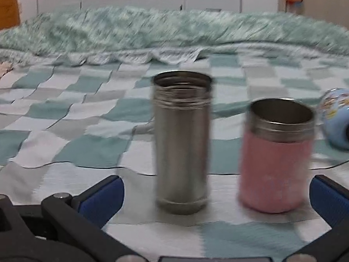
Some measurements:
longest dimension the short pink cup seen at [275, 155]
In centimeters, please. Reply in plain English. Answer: The maximum extent of the short pink cup seen at [275, 155] is roughly 13.1 cm.
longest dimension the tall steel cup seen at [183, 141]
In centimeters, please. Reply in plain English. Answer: The maximum extent of the tall steel cup seen at [183, 141] is roughly 15.7 cm.
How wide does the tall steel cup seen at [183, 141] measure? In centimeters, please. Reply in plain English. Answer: The tall steel cup seen at [183, 141] has a width of 5.6 cm.
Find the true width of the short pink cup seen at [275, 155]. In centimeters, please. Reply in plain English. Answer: To fit around the short pink cup seen at [275, 155], the fingers should spread 7.3 cm.
